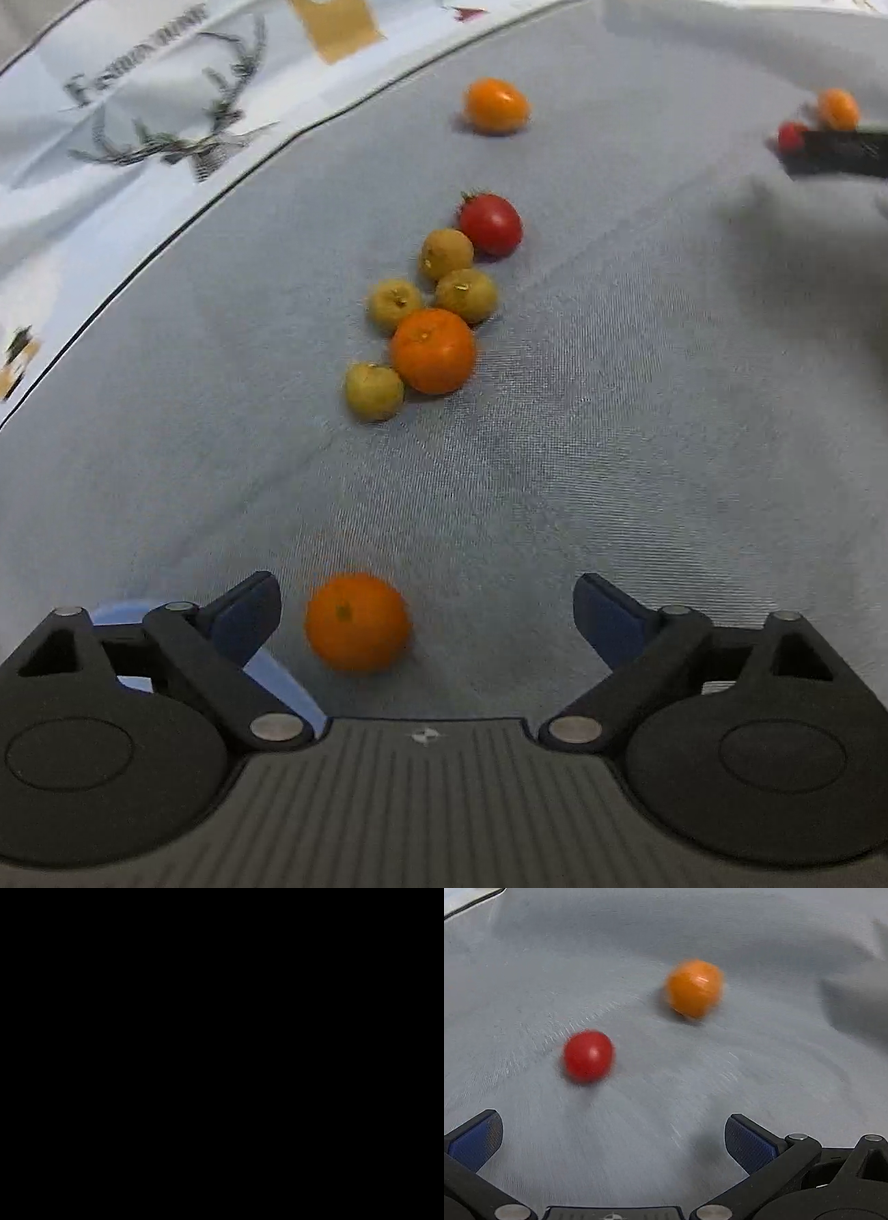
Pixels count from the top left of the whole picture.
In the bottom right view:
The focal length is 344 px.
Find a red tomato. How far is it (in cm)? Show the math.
Location: (589, 1055)
Opposite edges: (589, 1030), (589, 1084)
Apparent size = 1084 - 1030 = 54 px
Actual size ~ 2.8 cm
Depth = focal length * actual size / apparent size = 344 * 2.8 / 54 = 17.8 cm
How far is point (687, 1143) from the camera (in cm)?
14.9
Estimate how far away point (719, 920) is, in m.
0.233
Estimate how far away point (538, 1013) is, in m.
0.212
